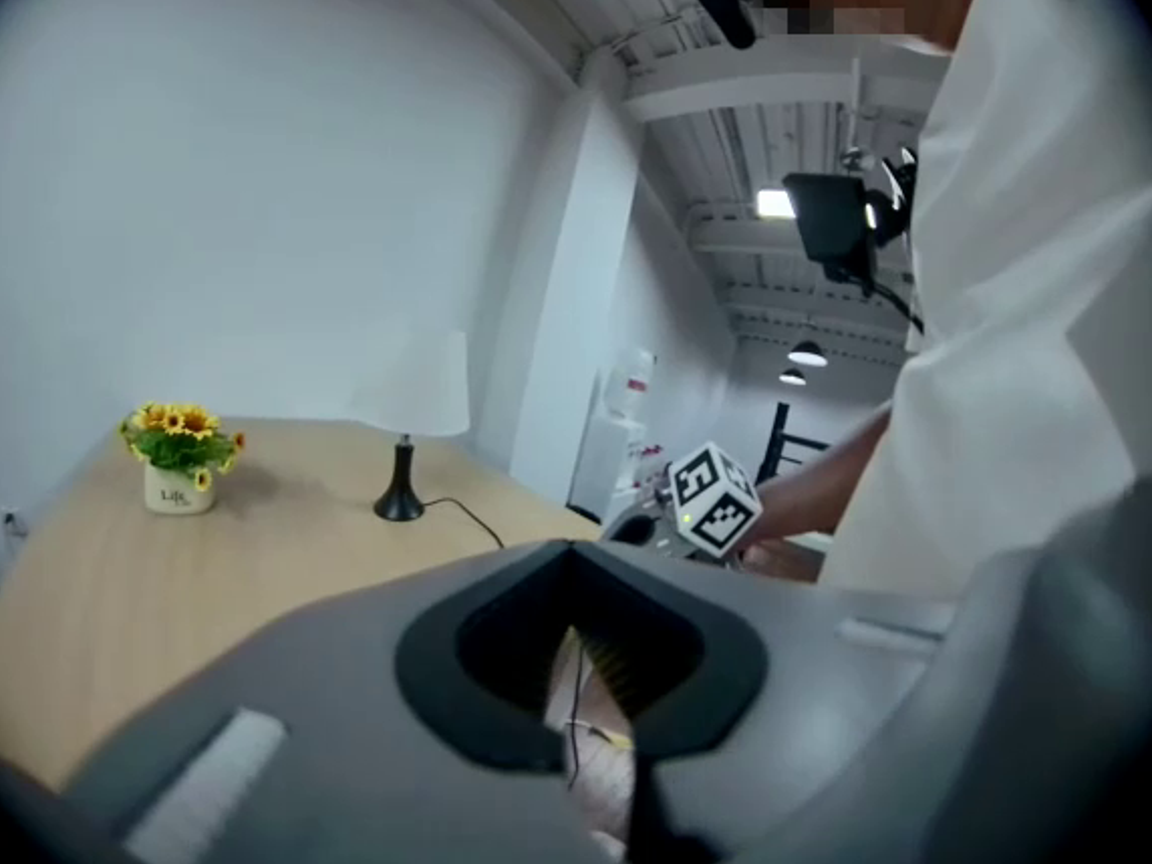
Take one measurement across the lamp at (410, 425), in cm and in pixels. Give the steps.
True size ≈ 15.1 cm
Opposite edges: (375, 425), (468, 425)
Size in the image = 468 − 375 = 93 px
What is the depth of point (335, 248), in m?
0.78
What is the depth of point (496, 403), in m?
1.32
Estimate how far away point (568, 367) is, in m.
1.42
